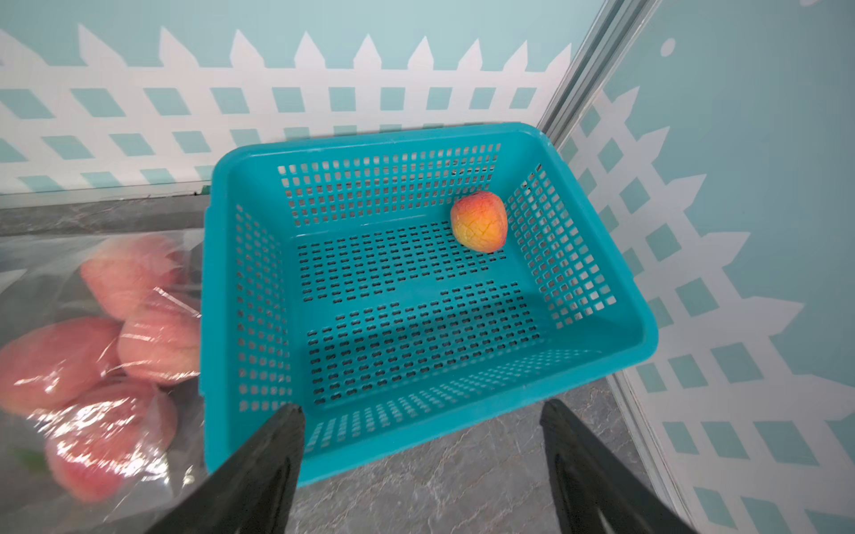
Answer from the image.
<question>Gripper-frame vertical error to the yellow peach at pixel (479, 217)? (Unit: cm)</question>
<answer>2.6cm down</answer>
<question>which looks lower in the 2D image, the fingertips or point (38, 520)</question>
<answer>Point (38, 520)</answer>
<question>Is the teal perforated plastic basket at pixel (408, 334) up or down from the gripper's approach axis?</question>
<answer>Down</answer>
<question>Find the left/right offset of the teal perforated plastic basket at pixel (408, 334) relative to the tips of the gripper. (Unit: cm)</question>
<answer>1.7cm left</answer>
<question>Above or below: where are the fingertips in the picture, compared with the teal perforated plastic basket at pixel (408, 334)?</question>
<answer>Below</answer>
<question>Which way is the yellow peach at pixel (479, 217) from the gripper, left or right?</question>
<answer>Right</answer>
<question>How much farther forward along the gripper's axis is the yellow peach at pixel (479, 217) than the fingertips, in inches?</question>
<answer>Around 10.4in</answer>
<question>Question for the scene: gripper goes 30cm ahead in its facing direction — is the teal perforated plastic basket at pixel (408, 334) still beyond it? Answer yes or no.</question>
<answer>No</answer>
